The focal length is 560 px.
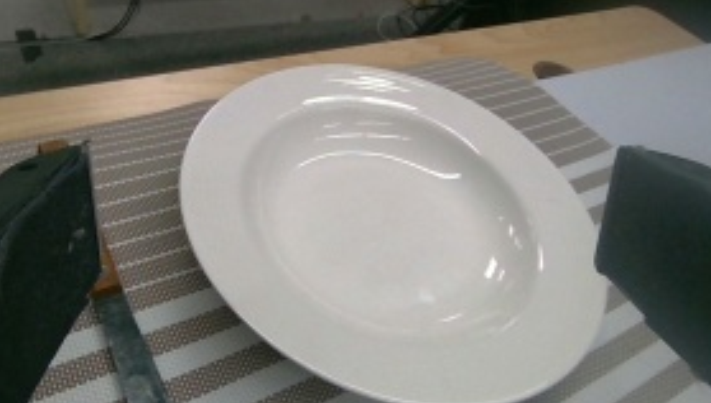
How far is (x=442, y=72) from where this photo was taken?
0.450 meters

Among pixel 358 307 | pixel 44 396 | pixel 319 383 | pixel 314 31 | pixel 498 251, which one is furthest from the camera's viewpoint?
pixel 314 31

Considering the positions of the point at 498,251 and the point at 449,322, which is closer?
the point at 449,322

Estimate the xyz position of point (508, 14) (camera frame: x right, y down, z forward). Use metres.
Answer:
(0.426, -0.531, 1.584)

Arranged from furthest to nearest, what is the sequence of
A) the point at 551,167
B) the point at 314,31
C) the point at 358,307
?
the point at 314,31, the point at 551,167, the point at 358,307

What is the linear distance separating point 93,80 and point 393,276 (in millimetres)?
1282

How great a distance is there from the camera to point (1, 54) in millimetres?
1279

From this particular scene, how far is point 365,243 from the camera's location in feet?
0.947

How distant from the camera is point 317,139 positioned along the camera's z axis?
0.318 m

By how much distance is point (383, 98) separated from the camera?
0.336m

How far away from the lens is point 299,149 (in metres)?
0.310

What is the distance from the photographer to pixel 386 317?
26.1 cm

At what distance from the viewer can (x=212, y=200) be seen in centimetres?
24.8

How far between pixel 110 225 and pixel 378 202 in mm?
141

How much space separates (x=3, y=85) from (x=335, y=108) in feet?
4.056

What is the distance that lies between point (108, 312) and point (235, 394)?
0.209 ft

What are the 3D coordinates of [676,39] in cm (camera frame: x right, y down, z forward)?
(34.5, -17.7, 62.8)

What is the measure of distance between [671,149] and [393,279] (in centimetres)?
28.4

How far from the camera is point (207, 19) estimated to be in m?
1.622

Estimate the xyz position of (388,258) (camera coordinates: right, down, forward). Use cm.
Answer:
(1.6, 2.8, 28.6)

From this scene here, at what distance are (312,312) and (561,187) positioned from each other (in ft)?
0.538

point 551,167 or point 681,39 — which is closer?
point 551,167

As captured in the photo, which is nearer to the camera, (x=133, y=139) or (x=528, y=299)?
(x=528, y=299)
